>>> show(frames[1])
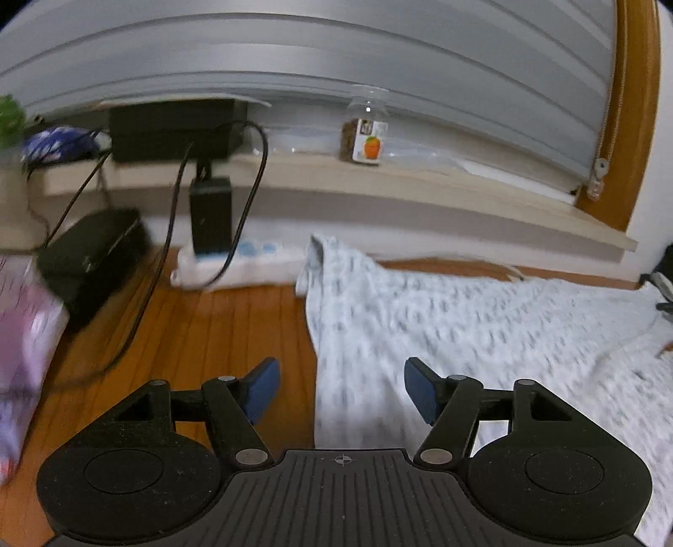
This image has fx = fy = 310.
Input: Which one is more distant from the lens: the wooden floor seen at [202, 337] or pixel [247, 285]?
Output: Pixel [247, 285]
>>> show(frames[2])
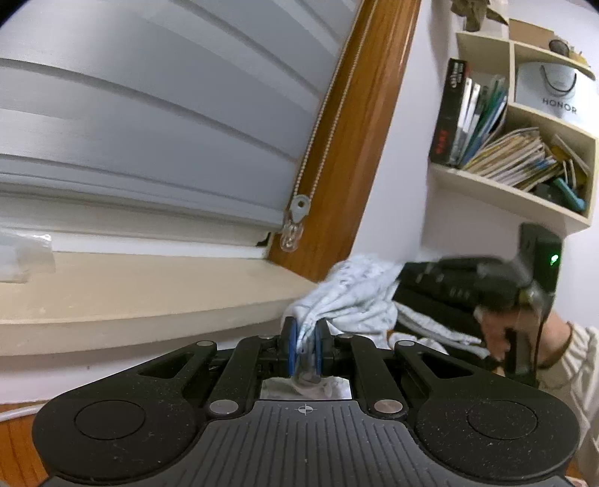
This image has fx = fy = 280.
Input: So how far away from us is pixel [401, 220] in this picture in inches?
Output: 26.4 inches
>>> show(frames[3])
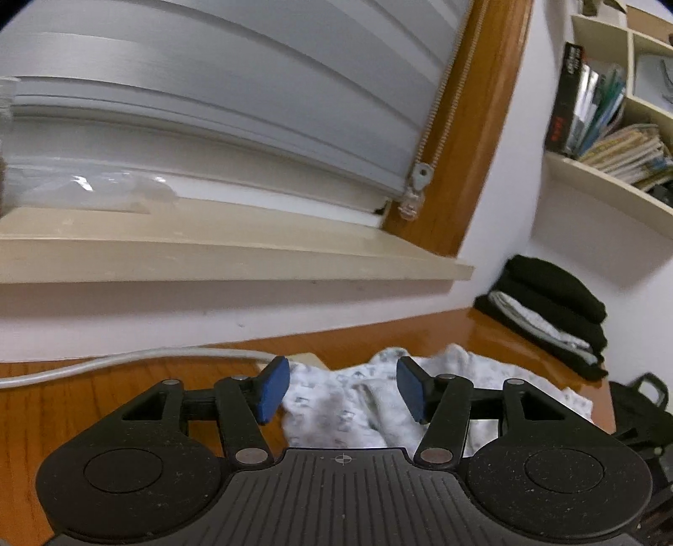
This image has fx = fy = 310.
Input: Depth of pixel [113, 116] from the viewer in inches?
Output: 6.5 inches
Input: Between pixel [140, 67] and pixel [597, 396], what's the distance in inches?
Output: 32.4 inches
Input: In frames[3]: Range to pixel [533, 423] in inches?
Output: 2.5 inches
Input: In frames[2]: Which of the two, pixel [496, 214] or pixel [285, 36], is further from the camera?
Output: Pixel [496, 214]
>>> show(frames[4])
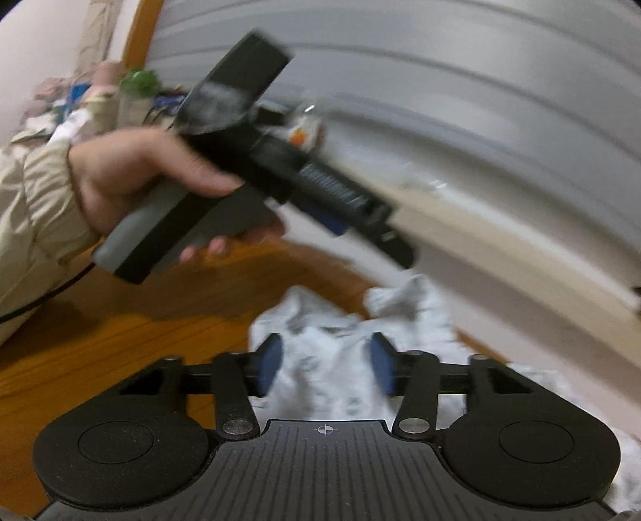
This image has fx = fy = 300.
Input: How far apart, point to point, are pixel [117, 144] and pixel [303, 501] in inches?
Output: 7.2 inches
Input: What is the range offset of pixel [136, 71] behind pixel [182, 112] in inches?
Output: 10.9 inches
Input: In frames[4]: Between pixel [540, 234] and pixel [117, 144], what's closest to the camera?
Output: Pixel [117, 144]
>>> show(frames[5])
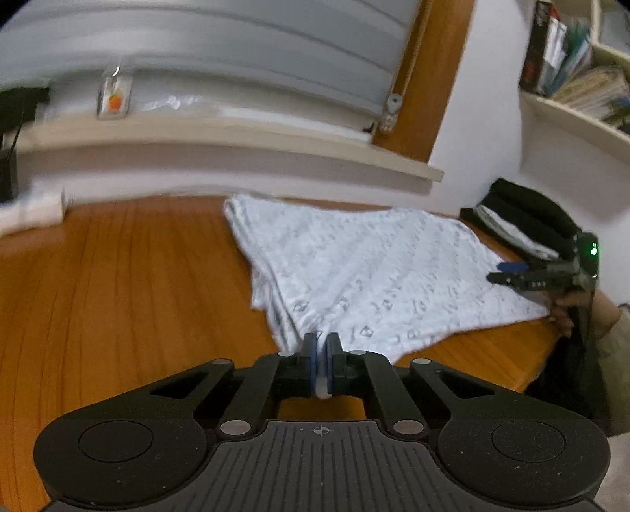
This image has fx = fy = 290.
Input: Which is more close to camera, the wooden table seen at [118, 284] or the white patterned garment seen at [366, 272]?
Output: The wooden table
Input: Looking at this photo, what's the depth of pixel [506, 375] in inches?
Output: 9.1 inches
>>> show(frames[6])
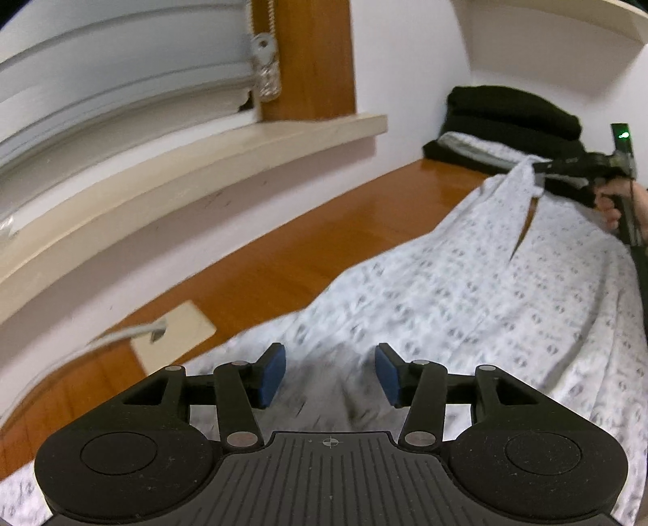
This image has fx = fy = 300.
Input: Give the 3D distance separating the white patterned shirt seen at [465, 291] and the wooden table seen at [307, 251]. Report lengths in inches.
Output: 6.3 inches
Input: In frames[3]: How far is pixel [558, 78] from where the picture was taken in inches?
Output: 21.6 inches
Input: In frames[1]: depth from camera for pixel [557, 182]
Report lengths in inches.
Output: 19.3 inches
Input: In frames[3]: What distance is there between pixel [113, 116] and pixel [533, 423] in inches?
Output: 11.7 inches
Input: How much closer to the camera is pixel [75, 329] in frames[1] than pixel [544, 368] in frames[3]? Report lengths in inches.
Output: 12.0 inches
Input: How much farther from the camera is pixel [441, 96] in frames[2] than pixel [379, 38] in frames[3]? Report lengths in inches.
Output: 13.9 inches
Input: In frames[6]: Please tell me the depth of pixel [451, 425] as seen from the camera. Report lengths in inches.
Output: 5.5 inches
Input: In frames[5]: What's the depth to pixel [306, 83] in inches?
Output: 16.9 inches
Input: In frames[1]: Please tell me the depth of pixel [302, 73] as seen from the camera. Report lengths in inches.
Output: 12.2 inches
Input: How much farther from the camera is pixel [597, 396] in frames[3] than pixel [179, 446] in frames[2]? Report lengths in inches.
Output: 15.9 inches
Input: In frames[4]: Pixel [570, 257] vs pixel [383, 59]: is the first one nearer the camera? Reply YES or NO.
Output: YES
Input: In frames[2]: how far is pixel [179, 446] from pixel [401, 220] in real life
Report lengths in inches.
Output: 27.4 inches
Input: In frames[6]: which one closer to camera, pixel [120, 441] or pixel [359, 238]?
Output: Pixel [120, 441]
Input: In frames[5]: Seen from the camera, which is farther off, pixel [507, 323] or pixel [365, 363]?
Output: Pixel [507, 323]
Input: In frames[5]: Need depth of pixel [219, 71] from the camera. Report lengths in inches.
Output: 13.7 inches
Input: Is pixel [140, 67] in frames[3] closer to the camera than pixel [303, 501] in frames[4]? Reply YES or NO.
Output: NO
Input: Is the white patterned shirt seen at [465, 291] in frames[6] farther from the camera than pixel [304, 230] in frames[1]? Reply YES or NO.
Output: NO
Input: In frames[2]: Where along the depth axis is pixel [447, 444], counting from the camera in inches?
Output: 1.7 inches
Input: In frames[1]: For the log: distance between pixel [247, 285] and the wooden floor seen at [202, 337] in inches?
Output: 3.1 inches
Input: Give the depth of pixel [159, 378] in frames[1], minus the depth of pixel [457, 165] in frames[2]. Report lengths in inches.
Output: -19.3 inches
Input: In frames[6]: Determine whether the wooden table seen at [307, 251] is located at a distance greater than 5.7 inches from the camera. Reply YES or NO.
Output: YES
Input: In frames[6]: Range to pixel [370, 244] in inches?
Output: 12.4 inches
